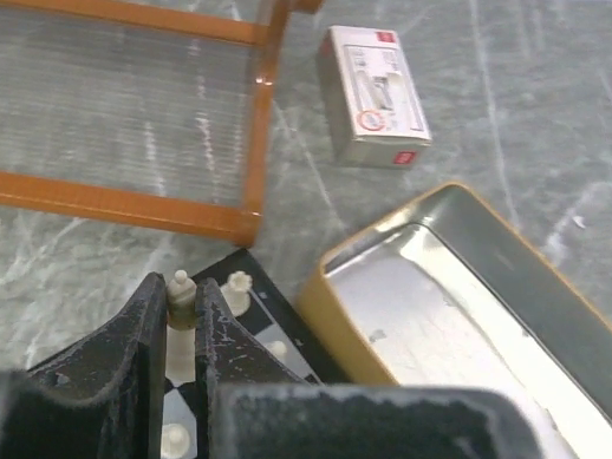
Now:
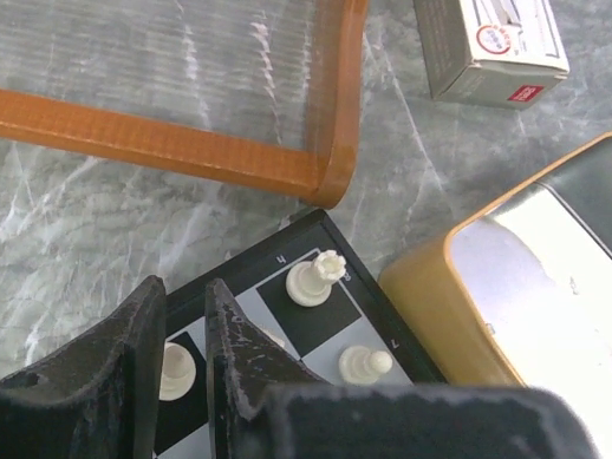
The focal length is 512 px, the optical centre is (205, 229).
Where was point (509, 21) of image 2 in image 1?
[383, 107]
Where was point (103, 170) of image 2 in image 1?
[85, 228]
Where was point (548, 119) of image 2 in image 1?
[430, 176]
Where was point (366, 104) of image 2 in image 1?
[284, 171]
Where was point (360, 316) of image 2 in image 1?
[272, 323]
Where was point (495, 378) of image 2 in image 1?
[362, 356]
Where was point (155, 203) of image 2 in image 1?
[123, 250]
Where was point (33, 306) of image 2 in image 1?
[33, 325]
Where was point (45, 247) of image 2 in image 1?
[41, 283]
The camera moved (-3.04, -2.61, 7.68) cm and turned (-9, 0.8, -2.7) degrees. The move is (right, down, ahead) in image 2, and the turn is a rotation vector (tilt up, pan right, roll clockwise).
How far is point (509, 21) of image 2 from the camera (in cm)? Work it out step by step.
Same point in image 1: (383, 107)
Lens distortion: small
Without the rotation = (383, 107) rotated by (9, -0.8, 2.7) degrees = (392, 28)
Parallax in x = 392 - 509 = -117 px
Pixels from centre = 392 - 205 = 187 px
Depth = (focal length * move right - pixels from centre * move ahead) / parallax = (512 * (-3.04) - 187 * 7.68) / (-117) = (-1556.48 - 1436.16) / (-117) = -2992.64 / (-117) = 25.6 cm
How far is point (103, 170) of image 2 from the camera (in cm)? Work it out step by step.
Same point in image 1: (85, 228)
Lens distortion: small
Without the rotation = (85, 228) rotated by (9, -0.8, 2.7) degrees = (78, 141)
Parallax in y = 141 - 170 = -29 px
Pixels from centre = 141 - 229 = -88 px
Depth = (focal length * move down - pixels from centre * move ahead) / parallax = (512 * (-2.61) - (-88) * 7.68) / (-29) = (-1336.32 - (-675.84)) / (-29) = -660.48 / (-29) = 22.8 cm
